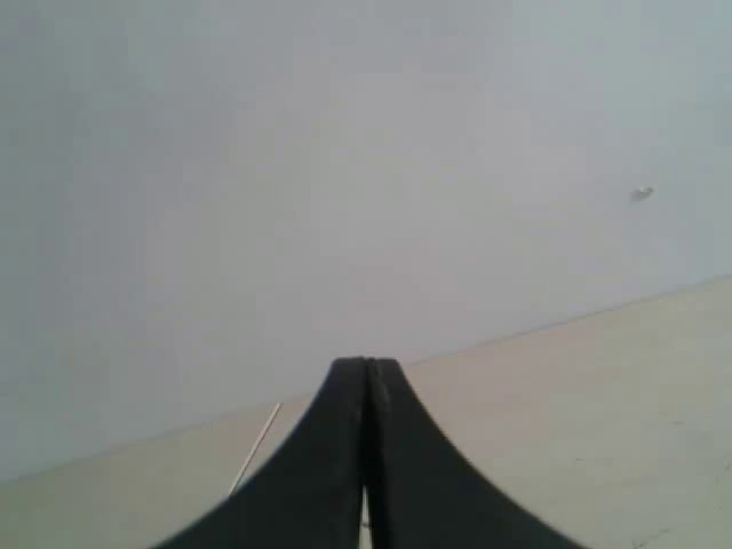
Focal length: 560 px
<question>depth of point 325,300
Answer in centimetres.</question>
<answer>About 70 cm.</answer>
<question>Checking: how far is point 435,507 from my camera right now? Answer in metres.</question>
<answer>About 0.07 m.</answer>
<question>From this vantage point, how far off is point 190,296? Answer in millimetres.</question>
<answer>About 705 mm.</answer>
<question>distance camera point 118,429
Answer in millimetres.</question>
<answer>About 787 mm.</answer>
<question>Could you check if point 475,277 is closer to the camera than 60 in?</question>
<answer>Yes.</answer>
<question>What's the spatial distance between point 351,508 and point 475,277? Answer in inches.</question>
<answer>About 25 in.</answer>
